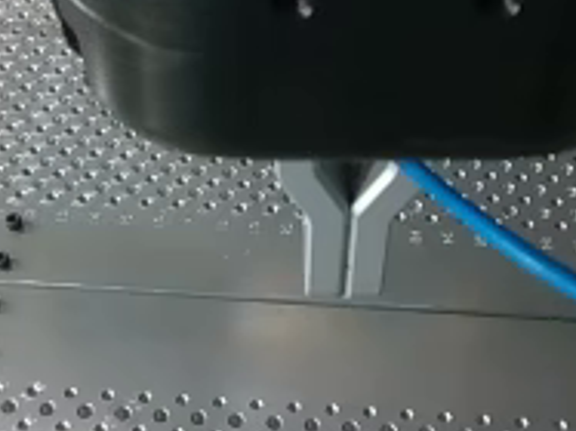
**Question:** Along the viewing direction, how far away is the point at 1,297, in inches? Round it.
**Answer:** ~21 in

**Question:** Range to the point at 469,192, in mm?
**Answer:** ~605 mm

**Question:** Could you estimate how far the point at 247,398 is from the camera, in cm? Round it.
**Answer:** ~50 cm

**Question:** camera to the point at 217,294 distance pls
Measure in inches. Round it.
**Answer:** ~21 in

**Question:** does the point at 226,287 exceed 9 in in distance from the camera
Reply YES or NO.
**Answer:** YES

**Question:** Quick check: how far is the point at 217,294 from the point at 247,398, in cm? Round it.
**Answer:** ~7 cm

